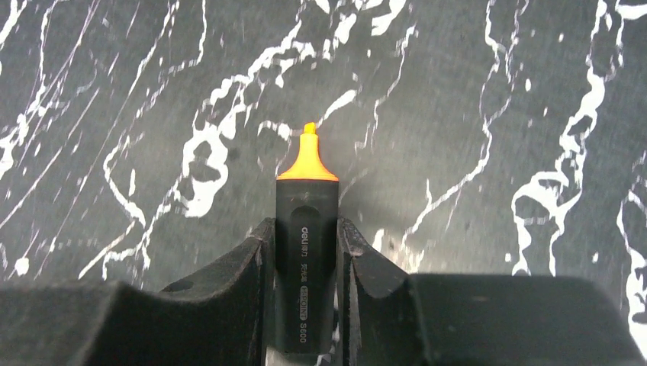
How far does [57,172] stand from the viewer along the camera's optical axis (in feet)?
0.528

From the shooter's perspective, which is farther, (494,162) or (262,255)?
(494,162)

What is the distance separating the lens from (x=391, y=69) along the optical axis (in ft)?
0.531

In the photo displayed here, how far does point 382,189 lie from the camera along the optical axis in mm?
155

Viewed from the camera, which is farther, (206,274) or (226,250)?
(226,250)

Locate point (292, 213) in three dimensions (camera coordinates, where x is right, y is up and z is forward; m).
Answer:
(-0.013, -0.011, 0.135)

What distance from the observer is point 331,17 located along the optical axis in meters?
0.166

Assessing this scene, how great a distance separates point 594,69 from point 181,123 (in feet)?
0.666

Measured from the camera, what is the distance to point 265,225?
0.427 feet

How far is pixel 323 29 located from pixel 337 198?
8.7 centimetres

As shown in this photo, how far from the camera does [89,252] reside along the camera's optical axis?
0.512 ft

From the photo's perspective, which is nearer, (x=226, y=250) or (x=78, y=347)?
(x=78, y=347)

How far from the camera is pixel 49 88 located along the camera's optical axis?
0.545 ft

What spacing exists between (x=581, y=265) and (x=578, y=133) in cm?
6.2

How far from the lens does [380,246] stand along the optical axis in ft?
0.500

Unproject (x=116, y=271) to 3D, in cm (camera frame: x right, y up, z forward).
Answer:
(-9.8, -4.0, 15.5)

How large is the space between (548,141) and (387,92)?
0.080m

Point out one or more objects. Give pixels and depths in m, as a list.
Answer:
- thick black pen [307, 260]: 0.134 m
